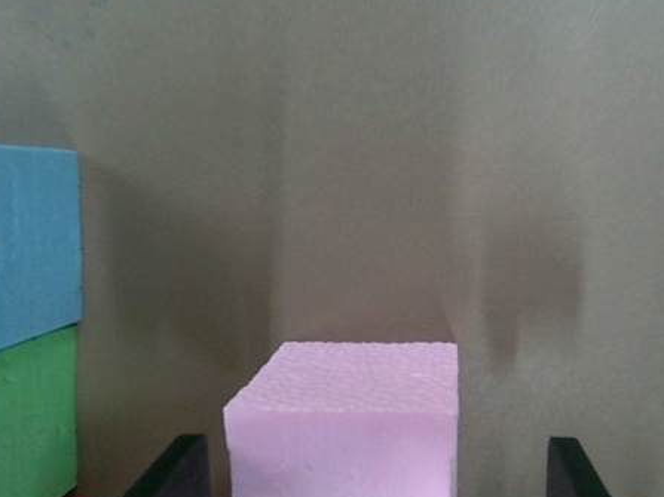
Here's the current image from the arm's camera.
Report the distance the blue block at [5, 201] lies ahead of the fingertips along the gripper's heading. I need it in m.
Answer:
0.008 meters
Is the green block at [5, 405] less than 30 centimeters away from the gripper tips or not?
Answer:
yes
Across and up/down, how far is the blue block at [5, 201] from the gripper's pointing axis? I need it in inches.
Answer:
4.3 inches left and 3.0 inches up
